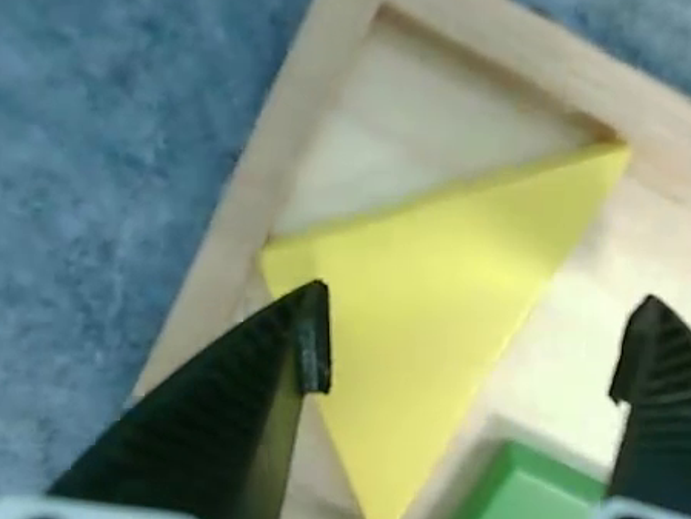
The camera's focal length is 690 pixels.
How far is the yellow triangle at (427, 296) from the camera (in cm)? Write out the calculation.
Physical span ≈ 4.1 cm
Opposite edges: (320, 228), (504, 345)
Apparent span = sqrt((504 - 320)^2 + (345 - 228)^2) = 218 px
Depth = focal length * physical span / apparent span = 690 * 4.1 / 218 = 13.0 cm
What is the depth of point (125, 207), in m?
0.135
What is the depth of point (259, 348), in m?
0.104
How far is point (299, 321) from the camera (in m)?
0.111
